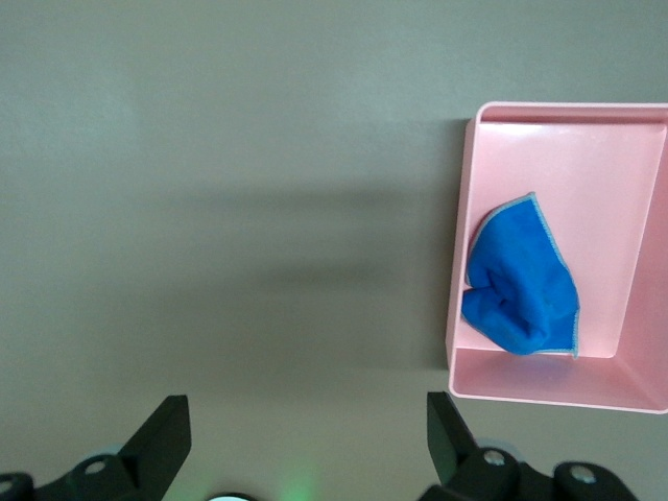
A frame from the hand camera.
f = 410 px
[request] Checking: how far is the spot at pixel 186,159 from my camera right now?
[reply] about 535 mm
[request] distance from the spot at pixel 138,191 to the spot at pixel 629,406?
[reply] about 665 mm
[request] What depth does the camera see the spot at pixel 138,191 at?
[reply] about 556 mm
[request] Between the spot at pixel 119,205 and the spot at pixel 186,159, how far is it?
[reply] about 124 mm
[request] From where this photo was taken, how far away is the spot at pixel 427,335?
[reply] about 558 mm
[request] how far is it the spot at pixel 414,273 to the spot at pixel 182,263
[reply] about 328 mm
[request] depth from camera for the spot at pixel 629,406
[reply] about 449 mm
